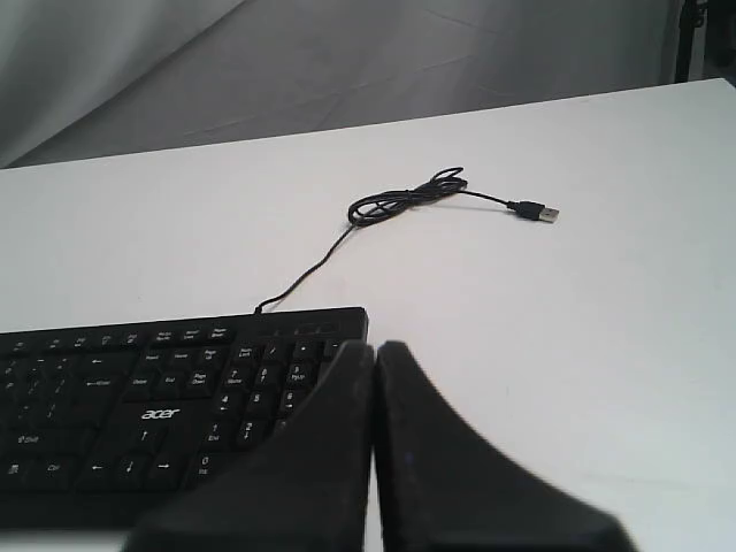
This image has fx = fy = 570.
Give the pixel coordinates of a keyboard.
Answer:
[160, 396]
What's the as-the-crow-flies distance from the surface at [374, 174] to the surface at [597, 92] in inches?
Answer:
26.5in
